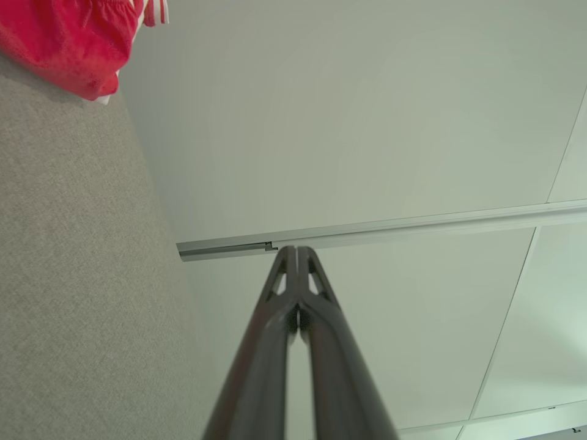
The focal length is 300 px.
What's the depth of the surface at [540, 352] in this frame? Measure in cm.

It's 102.3 centimetres away.

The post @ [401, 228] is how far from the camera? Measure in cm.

About 76.7 centimetres from the camera.

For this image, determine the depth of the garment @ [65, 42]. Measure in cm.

17.4 centimetres or so.

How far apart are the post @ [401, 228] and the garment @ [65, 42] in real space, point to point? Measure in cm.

Approximately 73.1 centimetres.

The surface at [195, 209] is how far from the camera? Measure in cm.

Looks like 70.5 centimetres.

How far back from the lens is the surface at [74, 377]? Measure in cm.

20.4 centimetres from the camera.

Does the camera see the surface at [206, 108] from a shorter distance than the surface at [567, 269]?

yes

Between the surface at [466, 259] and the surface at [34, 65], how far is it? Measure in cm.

Around 91.7 centimetres, point to point.

